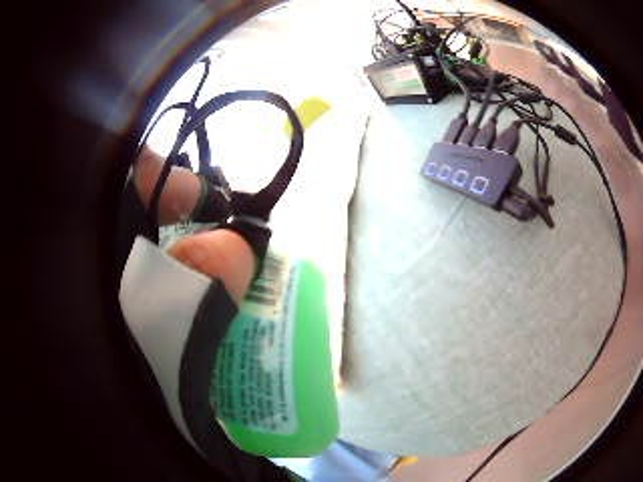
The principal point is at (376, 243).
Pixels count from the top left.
Distance of point (408, 384) from the lens? -> Point (408, 384) is at a depth of 11.2 centimeters.
Could you estimate how far point (366, 121) is from the camera? -> The distance from the camera to point (366, 121) is 27.1 centimeters.
What's the depth to point (509, 328)? -> The camera is separated from point (509, 328) by 8.7 centimeters.
I need to know which is nearer the camera, point (517, 258) or point (316, 185). -> Out of point (517, 258) and point (316, 185), closest to the camera is point (517, 258).
How far back from the lens is point (497, 314)? -> The estimated depth of point (497, 314) from the camera is 9.5 centimeters.
Depth to point (521, 262), please. -> In this image, the depth of point (521, 262) is roughly 9.5 centimeters.
I'm wondering how far point (408, 384) is from point (316, 185). -> In the real scene, point (316, 185) and point (408, 384) are separated by 31.7 centimeters, point to point.
